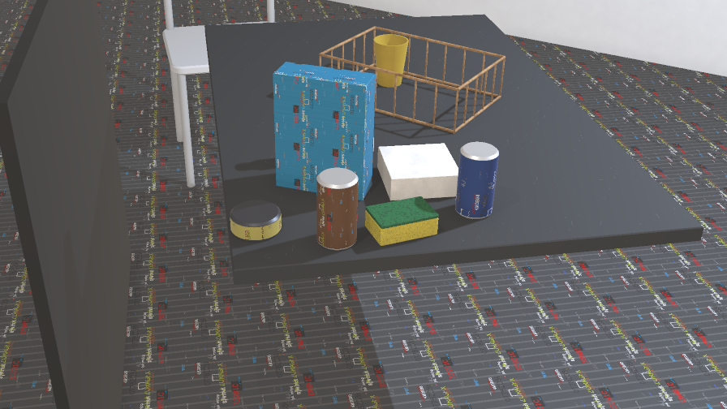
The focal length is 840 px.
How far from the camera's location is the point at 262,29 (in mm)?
2308

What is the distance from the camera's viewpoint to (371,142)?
1505 mm

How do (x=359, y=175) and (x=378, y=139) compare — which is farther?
(x=378, y=139)

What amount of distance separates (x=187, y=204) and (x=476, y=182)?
1.70 metres

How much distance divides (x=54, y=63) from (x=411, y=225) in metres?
0.70

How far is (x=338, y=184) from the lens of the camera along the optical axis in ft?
4.31

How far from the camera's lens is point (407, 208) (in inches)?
55.86

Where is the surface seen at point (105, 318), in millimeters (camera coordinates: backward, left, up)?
(-1908, 587, -259)

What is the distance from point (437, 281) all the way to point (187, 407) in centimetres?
86.6

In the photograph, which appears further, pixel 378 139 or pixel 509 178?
pixel 378 139

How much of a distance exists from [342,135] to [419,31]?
960mm

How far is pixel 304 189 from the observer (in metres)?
1.54

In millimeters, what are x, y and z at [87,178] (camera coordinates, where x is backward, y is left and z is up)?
(-1799, 591, 55)

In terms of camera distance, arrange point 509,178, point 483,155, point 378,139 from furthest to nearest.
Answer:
point 378,139
point 509,178
point 483,155

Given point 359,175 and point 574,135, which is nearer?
point 359,175

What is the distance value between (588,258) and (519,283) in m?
0.29

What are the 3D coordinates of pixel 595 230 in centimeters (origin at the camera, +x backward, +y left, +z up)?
(-144.9, -39.9, -4.4)

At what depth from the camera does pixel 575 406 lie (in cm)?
211.5

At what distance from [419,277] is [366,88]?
1.26 metres

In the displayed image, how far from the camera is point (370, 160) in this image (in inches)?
59.90

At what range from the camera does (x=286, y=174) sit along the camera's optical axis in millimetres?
1535

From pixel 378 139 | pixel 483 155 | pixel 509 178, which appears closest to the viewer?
pixel 483 155

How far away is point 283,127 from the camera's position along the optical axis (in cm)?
148.9
